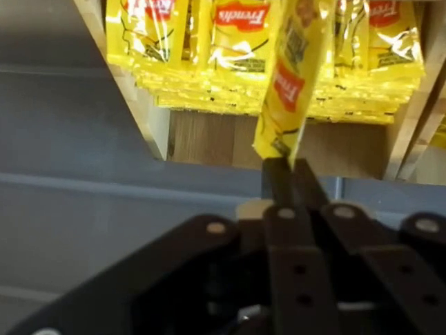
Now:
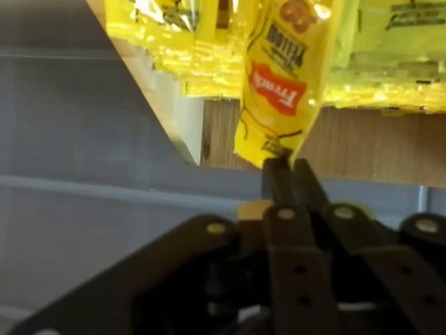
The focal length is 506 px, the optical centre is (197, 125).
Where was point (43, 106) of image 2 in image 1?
[33, 114]
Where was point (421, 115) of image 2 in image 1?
[329, 123]
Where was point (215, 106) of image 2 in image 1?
[178, 115]
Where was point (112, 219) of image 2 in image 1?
[90, 209]
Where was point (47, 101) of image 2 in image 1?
[36, 110]
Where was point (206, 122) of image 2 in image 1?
[172, 127]
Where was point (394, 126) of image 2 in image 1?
[311, 131]
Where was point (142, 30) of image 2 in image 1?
[131, 59]
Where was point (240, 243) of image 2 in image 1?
on the gripper
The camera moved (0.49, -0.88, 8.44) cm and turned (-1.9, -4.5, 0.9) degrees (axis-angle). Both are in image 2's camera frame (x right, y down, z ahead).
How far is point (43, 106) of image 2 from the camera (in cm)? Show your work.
Same point in image 1: (33, 114)
Lens distortion: small
Corrected for the turn = (33, 114) rotated by (1.9, 4.5, -0.9) degrees = (75, 100)
Shift in x = 75 - 43 = 32 px
Pixels from centre = 75 - 197 = -122 px
Depth = (focal length * move right - pixels from centre * move ahead) / shift = (506 * 0.49 - (-122) * 8.44) / 32 = (247.94 - (-1029.68)) / 32 = 1277.62 / 32 = 39.9 cm
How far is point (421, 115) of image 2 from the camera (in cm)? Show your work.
Same point in image 1: (329, 123)
Lens distortion: small
Corrected for the turn = (329, 123) rotated by (1.9, 4.5, -0.9) degrees = (372, 104)
Shift in x = 372 - 421 = -49 px
Pixels from centre = 372 - 197 = 175 px
Depth = (focal length * move right - pixels from centre * move ahead) / shift = (506 * 0.49 - 175 * 8.44) / (-49) = (247.94 - 1477) / (-49) = -1229.06 / (-49) = 25.1 cm
